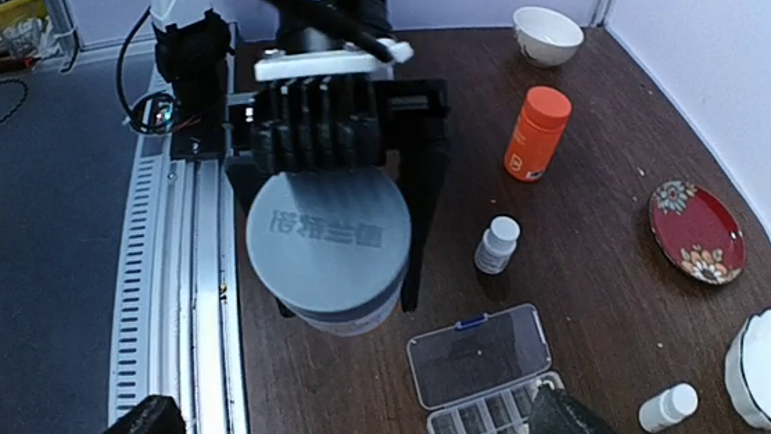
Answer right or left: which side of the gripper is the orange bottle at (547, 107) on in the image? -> Right
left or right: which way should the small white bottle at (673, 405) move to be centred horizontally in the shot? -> Left
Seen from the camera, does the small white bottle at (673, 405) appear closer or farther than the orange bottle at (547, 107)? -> Closer
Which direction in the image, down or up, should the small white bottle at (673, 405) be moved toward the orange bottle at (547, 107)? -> Up
